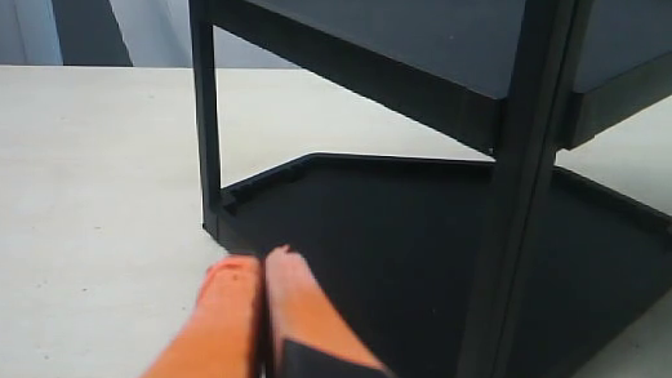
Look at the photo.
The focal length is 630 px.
Question: Is the gripper going to be short of the stand @ x=484, y=278 even after moving 29 cm in the direction it points? Write 1 for yes and 0 for no.
Answer: 0

Question: lateral delta fingertips to the stand @ x=484, y=278
I need it in centimetres.
Answer: 8.9 right

